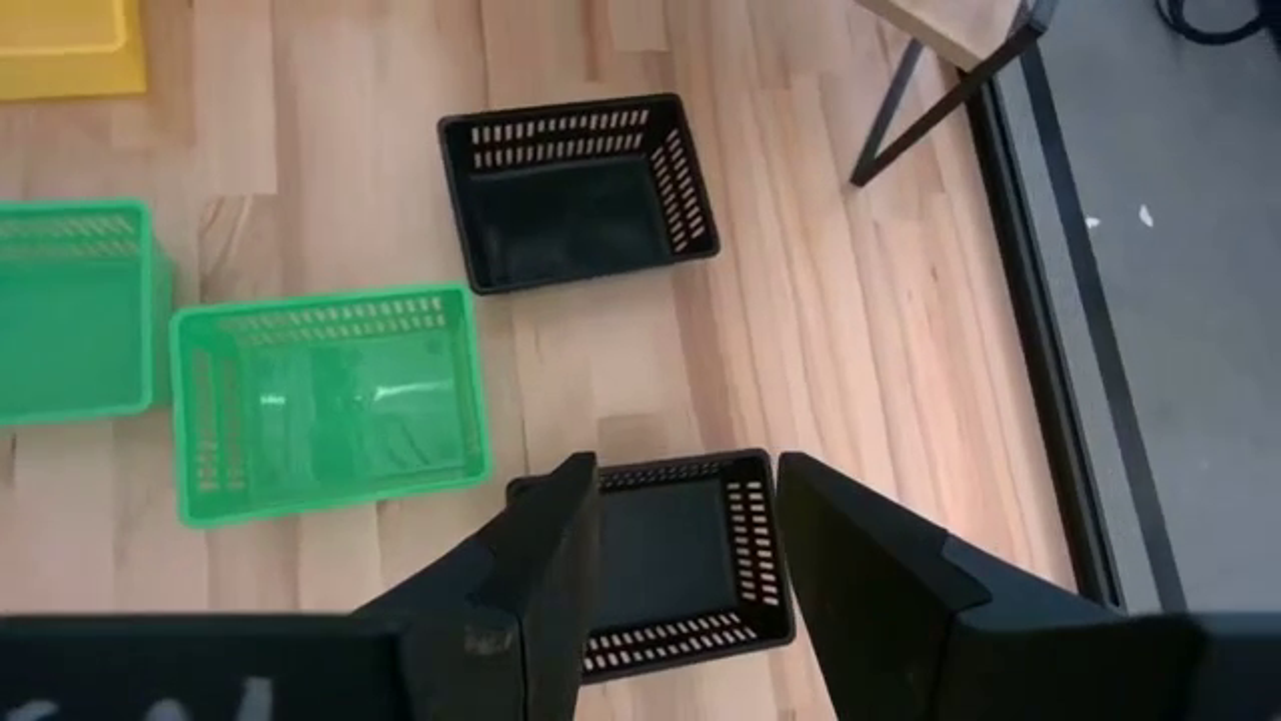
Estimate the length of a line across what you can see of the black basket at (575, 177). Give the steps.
Actual size ≈ 10.9 cm
Edge pixels: (565, 104), (593, 274)
Size in the image = √((593 - 565)² + (274 - 104)²) = 172 px
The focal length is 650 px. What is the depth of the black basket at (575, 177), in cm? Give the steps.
Distance = focal length · actual size / size in the image = 650 · 10.9 / 172 = 41.2 cm
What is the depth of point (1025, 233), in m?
0.505
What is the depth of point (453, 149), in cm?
39.4
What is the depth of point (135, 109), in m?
0.398
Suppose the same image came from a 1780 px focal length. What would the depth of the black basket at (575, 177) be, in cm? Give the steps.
Distance = focal length · actual size / size in the image = 1780 · 10.9 / 172 = 112.8 cm
